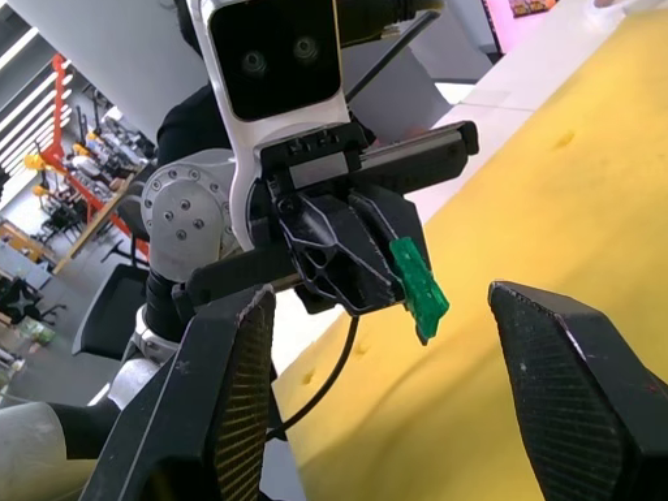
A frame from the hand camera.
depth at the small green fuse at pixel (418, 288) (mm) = 108
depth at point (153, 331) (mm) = 307
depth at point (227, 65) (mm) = 166
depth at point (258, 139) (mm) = 181
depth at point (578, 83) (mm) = 465
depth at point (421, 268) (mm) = 111
